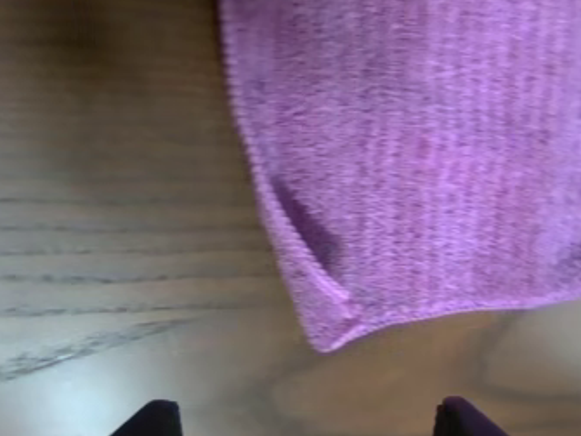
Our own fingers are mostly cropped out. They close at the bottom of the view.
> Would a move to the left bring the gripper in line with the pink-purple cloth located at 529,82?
No.
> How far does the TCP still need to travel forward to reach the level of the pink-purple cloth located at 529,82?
Approx. 13.8cm.
